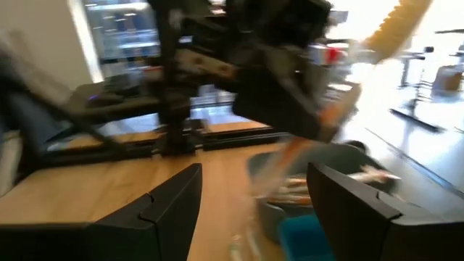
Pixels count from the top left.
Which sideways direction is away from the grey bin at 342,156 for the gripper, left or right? left
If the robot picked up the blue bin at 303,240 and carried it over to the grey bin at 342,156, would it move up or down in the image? up
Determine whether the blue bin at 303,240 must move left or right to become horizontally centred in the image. left
